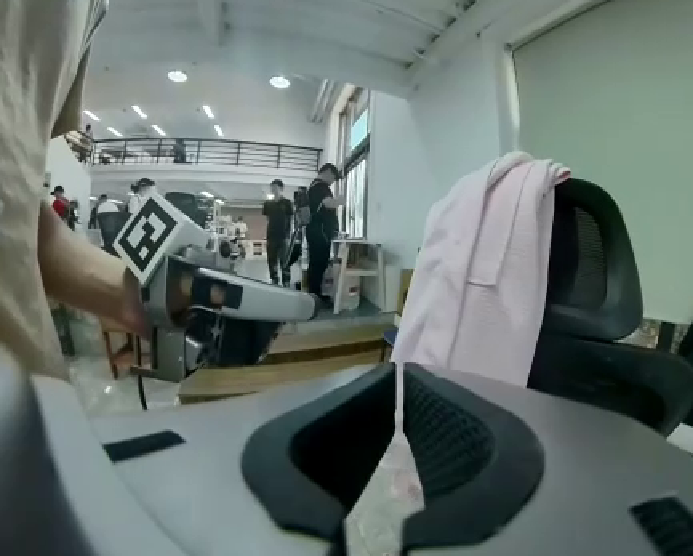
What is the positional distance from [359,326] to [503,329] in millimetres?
2230

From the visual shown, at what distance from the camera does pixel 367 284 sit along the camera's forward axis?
276.8 cm

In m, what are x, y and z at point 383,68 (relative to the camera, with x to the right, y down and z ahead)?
(0.274, -2.087, 1.877)

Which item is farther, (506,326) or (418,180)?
(418,180)

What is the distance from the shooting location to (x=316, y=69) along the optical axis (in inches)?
69.66

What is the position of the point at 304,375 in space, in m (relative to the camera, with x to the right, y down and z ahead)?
(-0.318, 0.718, 1.789)

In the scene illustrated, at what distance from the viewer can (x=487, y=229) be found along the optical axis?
22.2cm

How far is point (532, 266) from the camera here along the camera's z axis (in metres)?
0.187

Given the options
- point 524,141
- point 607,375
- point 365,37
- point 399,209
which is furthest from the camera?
point 399,209

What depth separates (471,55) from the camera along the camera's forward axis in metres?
1.204

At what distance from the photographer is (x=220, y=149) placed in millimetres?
5182

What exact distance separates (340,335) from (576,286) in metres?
2.100

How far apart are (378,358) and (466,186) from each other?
1.905 metres

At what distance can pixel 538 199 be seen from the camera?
0.601 feet

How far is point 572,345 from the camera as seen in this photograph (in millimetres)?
191

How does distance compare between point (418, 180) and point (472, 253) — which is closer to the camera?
point (472, 253)

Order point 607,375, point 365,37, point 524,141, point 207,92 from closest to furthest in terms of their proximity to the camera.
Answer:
1. point 607,375
2. point 524,141
3. point 365,37
4. point 207,92

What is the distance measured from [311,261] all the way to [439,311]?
253.5cm

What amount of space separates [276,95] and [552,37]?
215.04 inches

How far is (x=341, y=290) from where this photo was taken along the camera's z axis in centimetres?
250.4

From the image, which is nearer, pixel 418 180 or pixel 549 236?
pixel 549 236

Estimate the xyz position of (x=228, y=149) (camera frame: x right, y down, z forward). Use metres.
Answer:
(-2.960, -2.934, 5.228)

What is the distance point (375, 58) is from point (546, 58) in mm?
1642
